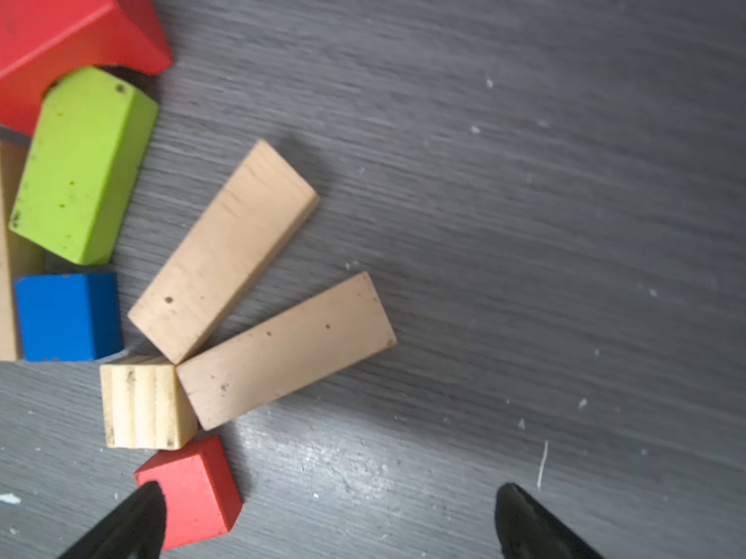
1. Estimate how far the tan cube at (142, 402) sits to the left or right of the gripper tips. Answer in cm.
Close to 6.8 cm to the left.
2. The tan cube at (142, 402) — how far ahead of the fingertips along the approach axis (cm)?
About 3.3 cm.
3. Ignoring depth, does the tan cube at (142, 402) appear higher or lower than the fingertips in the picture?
The tan cube at (142, 402) is higher in the picture.
